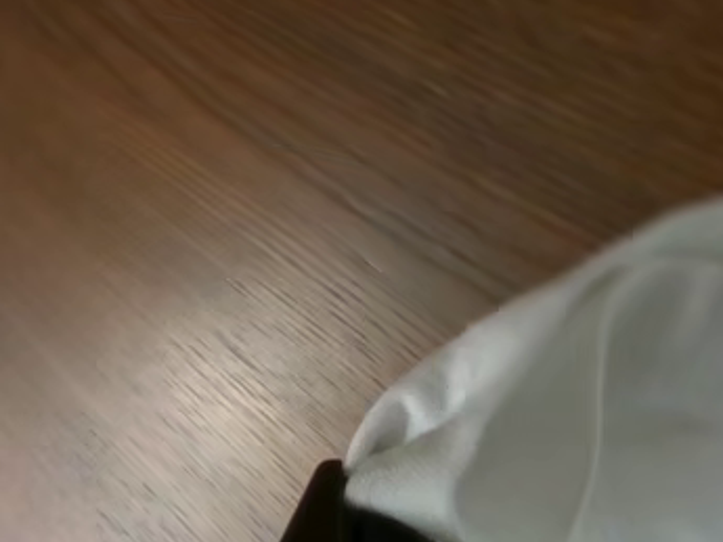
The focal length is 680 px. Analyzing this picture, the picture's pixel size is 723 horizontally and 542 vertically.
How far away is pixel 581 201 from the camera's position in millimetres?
131

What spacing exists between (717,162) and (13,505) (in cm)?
26.8

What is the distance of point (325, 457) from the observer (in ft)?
0.568

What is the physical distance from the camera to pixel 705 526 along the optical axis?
11.0cm

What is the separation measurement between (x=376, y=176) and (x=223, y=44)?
6.0 cm

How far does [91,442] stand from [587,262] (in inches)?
7.00

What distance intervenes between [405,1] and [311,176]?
0.047 meters

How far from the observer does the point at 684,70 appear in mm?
119

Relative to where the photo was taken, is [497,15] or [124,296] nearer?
[497,15]

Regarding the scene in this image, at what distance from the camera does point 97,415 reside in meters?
0.226

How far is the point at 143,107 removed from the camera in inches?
7.85

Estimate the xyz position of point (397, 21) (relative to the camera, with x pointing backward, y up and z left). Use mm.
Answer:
(-150, 55, -8)

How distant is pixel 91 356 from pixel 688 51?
19.4 cm

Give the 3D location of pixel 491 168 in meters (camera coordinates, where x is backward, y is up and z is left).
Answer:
(-0.141, 0.021, -0.027)

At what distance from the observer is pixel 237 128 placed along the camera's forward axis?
0.588 feet

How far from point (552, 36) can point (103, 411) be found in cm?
17.9

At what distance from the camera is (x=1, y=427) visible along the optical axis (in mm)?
263

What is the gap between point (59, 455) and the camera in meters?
0.241

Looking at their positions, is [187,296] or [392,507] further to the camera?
[187,296]

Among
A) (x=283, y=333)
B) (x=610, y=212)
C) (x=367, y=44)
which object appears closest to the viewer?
(x=610, y=212)

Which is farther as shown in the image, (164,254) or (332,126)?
(164,254)

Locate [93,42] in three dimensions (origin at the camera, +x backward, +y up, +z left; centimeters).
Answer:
(-21.0, 7.1, 8.3)

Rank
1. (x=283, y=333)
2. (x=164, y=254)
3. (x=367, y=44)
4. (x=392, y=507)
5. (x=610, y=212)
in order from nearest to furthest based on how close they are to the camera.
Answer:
(x=392, y=507), (x=610, y=212), (x=367, y=44), (x=283, y=333), (x=164, y=254)
